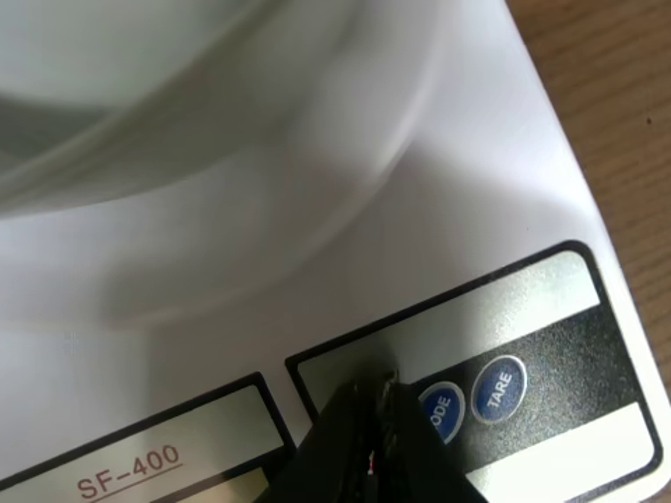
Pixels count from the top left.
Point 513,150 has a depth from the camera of 0.09 m.
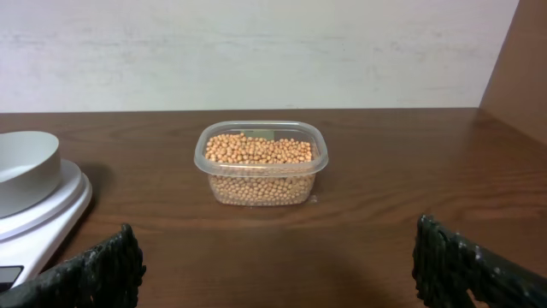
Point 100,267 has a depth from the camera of 0.08 m.
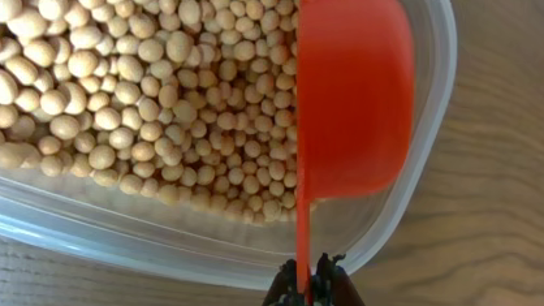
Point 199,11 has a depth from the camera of 0.13 m.
